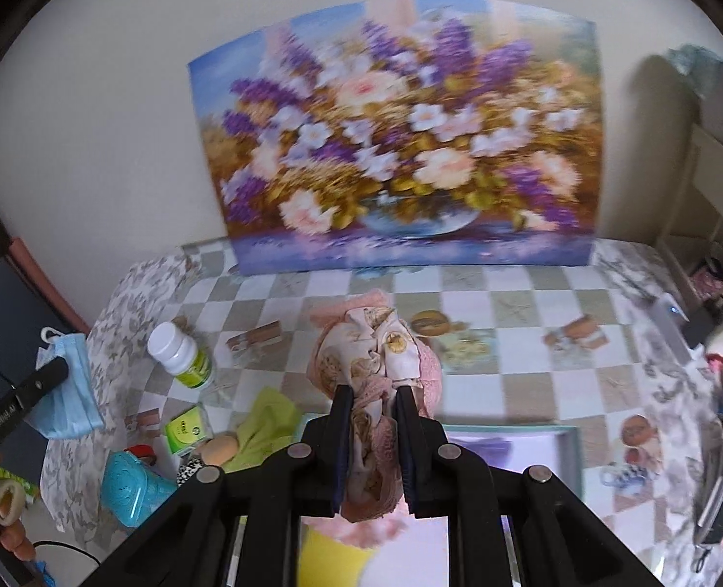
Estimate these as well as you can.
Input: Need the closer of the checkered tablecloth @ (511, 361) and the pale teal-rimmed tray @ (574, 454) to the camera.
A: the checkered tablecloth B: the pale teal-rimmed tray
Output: B
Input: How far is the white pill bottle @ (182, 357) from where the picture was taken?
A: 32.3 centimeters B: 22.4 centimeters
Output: A
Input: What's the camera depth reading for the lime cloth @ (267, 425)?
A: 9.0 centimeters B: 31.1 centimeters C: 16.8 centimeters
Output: B
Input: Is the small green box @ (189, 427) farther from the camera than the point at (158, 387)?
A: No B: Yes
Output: A
